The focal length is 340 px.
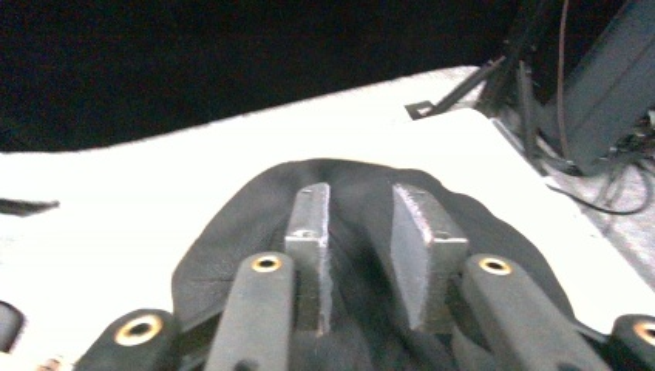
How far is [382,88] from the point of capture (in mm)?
1130

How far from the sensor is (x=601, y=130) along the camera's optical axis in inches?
41.25

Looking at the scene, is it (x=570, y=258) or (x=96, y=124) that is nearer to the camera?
(x=570, y=258)

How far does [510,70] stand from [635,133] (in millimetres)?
512

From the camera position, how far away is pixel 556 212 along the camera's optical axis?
447mm

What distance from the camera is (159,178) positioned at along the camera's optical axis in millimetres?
477

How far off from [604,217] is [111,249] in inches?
57.39

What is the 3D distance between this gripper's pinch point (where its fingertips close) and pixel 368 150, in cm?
39.9

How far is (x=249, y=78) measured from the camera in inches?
37.56

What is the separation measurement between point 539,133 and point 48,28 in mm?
1490

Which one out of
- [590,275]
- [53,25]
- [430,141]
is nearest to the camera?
[590,275]

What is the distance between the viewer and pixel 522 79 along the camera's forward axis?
112.5 centimetres

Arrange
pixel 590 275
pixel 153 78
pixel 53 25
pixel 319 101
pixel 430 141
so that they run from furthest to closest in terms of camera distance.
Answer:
pixel 319 101, pixel 153 78, pixel 53 25, pixel 430 141, pixel 590 275

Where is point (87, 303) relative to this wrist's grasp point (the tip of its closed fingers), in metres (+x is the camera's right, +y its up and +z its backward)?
(-0.280, -0.128, -0.265)

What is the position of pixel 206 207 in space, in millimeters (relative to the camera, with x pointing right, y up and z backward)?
(-160, -30, -446)

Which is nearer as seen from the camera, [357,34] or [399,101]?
[357,34]

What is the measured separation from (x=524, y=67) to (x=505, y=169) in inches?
32.76

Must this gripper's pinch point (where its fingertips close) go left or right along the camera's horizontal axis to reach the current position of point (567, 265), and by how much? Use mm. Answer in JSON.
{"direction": "right", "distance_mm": 283}

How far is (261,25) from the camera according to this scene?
2.807ft

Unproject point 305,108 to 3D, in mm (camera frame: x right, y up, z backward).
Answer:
(-69, 241, -1063)

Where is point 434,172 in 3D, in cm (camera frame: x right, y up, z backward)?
(15.4, 1.8, -48.1)

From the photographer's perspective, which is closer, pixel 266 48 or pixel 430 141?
pixel 430 141

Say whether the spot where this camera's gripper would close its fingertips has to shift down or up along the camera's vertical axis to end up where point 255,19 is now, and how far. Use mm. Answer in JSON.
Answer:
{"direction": "up", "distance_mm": 423}

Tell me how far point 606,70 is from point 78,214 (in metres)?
1.32

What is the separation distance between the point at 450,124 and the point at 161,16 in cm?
68.5

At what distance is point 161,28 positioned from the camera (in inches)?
30.80

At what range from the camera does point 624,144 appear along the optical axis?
1.21 m
